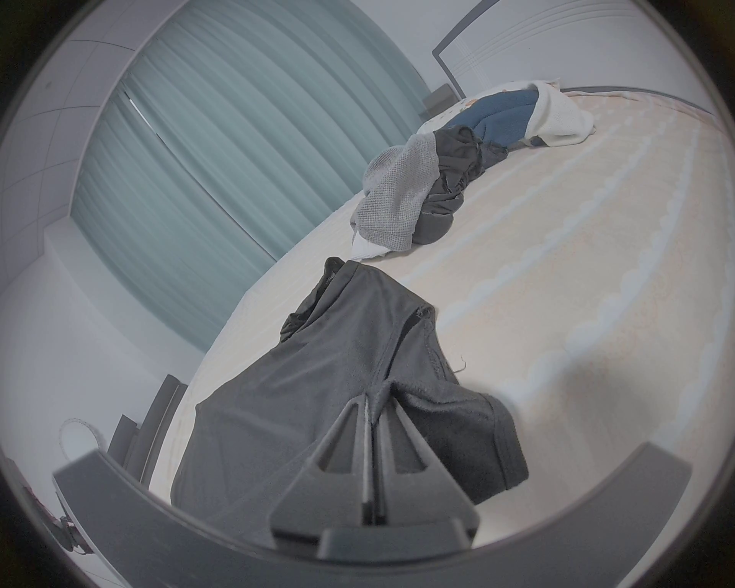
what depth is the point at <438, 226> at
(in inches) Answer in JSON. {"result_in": 9.3}
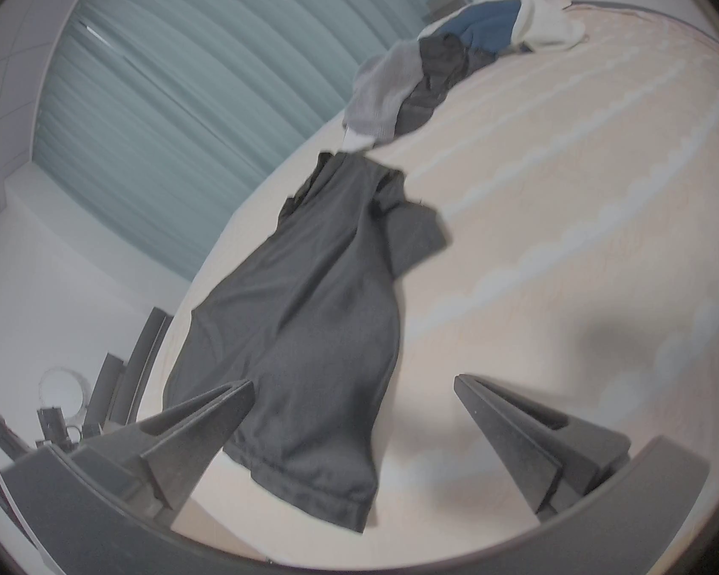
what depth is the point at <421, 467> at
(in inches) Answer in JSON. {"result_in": 3.4}
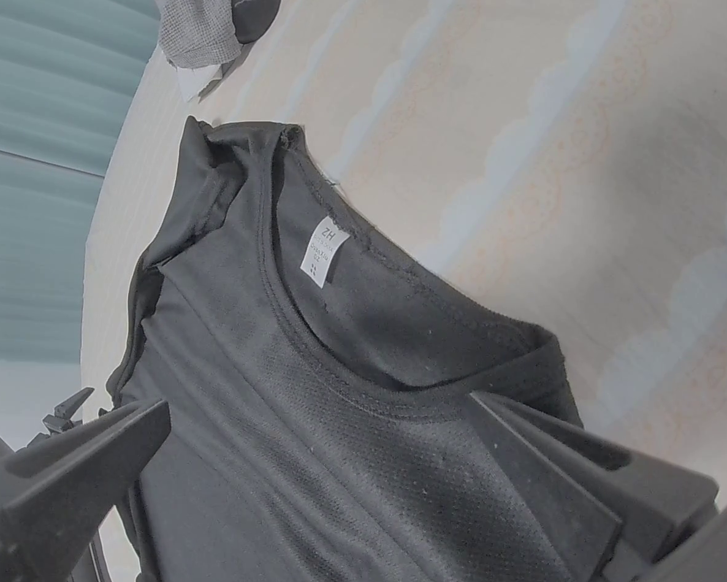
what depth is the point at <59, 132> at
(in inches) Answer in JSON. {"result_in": 34.7}
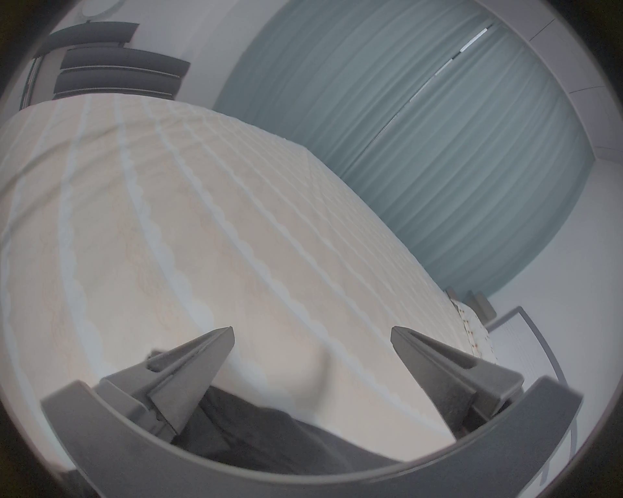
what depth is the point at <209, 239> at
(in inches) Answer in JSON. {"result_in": 5.9}
